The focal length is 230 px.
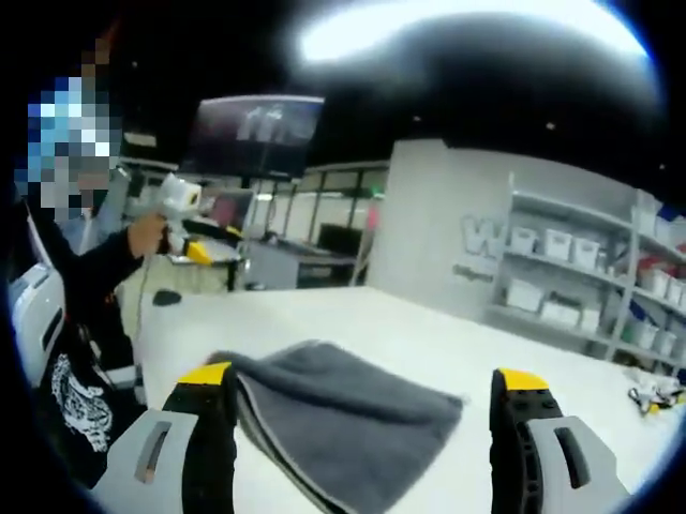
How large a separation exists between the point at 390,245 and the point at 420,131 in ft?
5.866

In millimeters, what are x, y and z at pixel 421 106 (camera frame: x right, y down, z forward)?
(796, -1993, 2223)

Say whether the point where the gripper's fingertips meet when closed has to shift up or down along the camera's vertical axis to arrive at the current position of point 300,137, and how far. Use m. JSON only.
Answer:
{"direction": "up", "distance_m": 0.515}

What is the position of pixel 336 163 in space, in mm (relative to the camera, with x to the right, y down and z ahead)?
(-445, -2177, 4399)

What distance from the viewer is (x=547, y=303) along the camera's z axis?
1688 mm

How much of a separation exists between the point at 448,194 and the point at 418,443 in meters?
2.956

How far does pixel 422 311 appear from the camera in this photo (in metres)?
1.053

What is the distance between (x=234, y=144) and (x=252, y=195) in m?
0.241

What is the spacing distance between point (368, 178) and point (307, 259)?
2.398 metres

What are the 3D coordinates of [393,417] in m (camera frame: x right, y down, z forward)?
(0.056, 0.230, 0.291)

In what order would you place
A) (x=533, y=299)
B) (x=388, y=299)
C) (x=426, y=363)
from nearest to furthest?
(x=426, y=363), (x=388, y=299), (x=533, y=299)

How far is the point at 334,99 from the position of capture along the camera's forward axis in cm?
241.9

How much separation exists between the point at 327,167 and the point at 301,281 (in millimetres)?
3117

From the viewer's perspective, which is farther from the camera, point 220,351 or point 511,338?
point 511,338

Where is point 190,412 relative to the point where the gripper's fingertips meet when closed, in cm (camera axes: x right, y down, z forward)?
(-7.6, 0.1, -7.1)

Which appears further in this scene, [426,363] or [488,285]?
[488,285]

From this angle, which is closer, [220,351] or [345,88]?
[220,351]

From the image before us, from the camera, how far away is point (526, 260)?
2091mm

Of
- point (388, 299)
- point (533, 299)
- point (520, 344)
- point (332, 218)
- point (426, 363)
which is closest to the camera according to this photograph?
point (426, 363)

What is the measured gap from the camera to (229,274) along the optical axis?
34.92 inches

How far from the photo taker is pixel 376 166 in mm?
3889

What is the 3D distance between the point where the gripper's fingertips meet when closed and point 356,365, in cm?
34.7

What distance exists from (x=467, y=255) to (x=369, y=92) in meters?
2.360

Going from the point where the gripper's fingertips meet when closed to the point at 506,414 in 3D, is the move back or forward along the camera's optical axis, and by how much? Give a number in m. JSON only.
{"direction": "back", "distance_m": 0.074}

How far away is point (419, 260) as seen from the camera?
9.425 ft

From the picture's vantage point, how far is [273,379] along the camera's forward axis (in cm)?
31.0

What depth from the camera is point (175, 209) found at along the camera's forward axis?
0.295 metres
